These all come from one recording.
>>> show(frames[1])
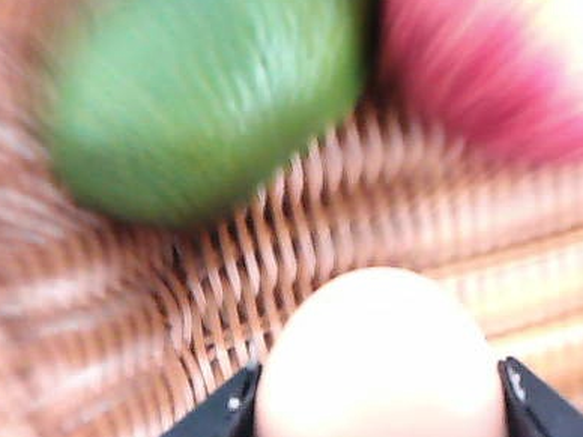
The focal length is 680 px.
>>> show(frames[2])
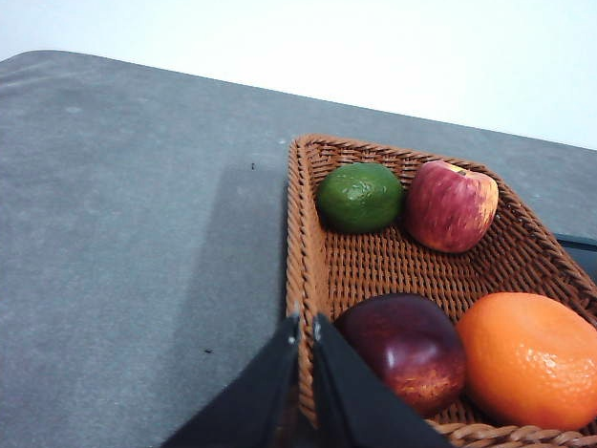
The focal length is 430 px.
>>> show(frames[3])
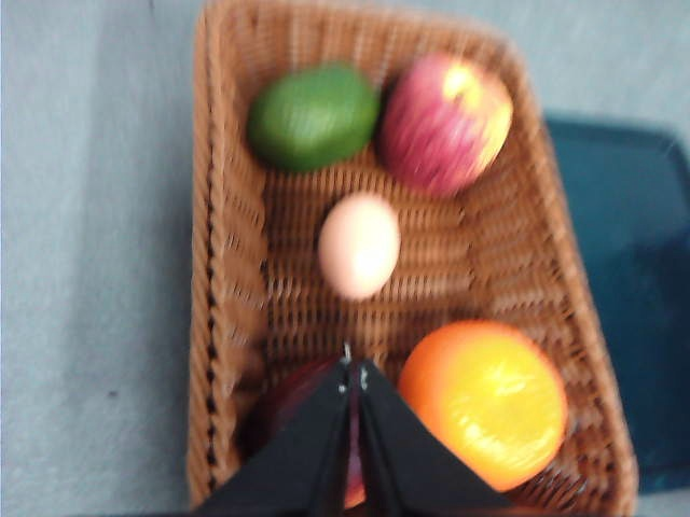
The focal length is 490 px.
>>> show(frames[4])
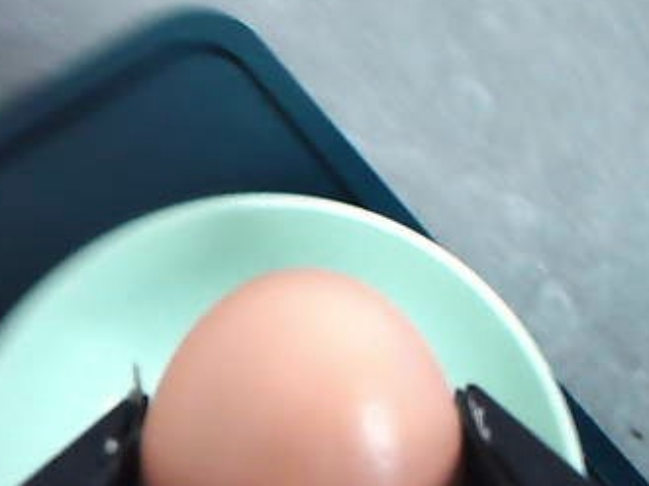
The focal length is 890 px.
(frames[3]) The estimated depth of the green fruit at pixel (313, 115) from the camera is 25 cm.
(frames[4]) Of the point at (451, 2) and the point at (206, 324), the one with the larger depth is the point at (451, 2).
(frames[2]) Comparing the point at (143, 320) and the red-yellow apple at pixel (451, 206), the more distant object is the red-yellow apple at pixel (451, 206).
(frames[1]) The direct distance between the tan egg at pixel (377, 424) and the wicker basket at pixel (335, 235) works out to 10 cm.
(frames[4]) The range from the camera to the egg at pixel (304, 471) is 10 cm.
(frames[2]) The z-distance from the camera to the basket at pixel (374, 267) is 33 cm.
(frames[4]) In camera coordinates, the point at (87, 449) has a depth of 11 cm.
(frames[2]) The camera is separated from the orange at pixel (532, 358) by 21 cm.
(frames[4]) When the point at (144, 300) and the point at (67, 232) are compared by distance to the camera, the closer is the point at (144, 300).
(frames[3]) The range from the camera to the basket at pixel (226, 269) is 21 cm.
